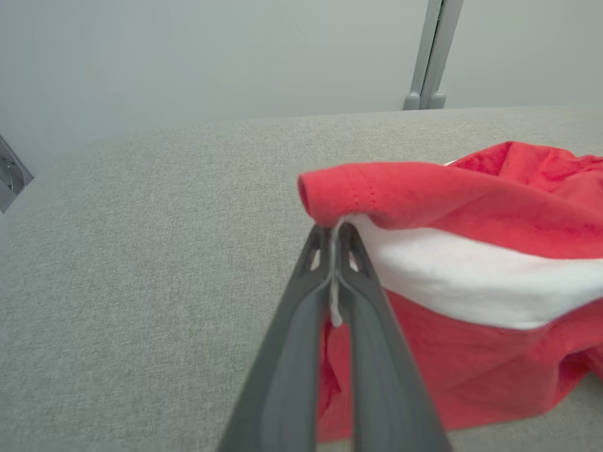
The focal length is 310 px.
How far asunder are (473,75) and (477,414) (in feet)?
2.645

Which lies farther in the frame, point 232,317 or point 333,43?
point 333,43

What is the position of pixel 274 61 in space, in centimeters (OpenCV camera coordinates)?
(-5.8, -35.6, 65.8)

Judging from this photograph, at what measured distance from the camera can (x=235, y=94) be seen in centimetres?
69.9

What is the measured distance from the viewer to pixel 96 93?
2.177ft

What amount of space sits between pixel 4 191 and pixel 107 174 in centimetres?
53.7

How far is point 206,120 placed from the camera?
0.735m

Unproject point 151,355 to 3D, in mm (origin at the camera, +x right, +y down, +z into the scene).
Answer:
(-89, 77, 189)

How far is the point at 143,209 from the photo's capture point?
0.275 metres

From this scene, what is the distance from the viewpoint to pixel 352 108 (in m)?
0.754

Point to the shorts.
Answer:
(488, 251)

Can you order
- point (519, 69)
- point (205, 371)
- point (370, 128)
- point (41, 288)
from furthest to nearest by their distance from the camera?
point (519, 69) → point (370, 128) → point (41, 288) → point (205, 371)

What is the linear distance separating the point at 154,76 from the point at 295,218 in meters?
0.589

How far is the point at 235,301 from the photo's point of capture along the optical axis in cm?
20.8

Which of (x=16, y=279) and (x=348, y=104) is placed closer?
(x=16, y=279)

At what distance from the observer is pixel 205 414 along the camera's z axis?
16.7 centimetres

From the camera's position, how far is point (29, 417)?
0.565 feet

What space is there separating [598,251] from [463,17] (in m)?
0.729
